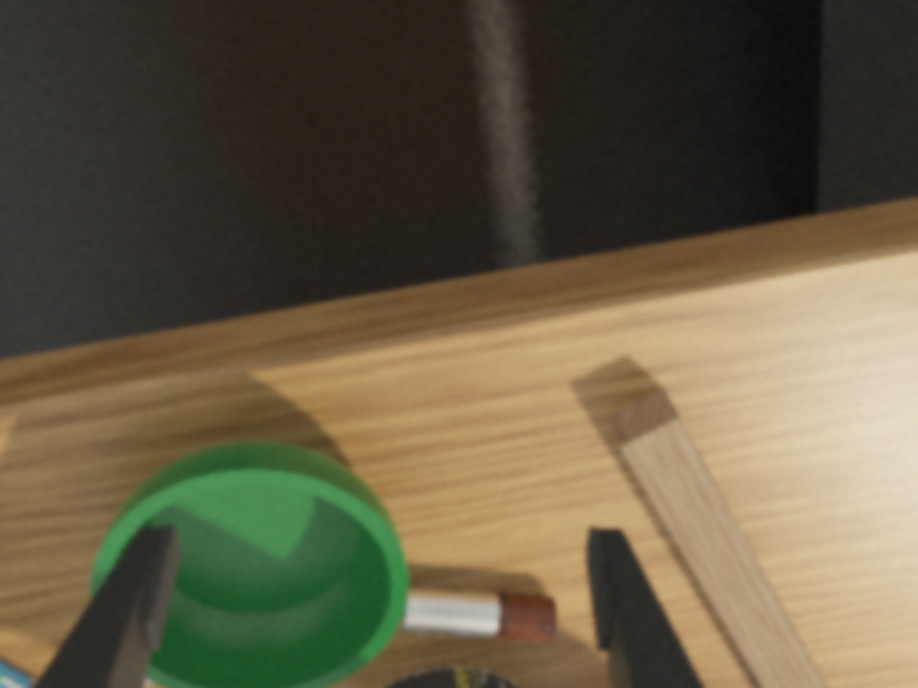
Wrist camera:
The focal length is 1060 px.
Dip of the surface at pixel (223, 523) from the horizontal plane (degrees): 0
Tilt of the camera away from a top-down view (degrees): 33
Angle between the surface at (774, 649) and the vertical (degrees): 90
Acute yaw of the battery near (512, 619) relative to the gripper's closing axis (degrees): 11
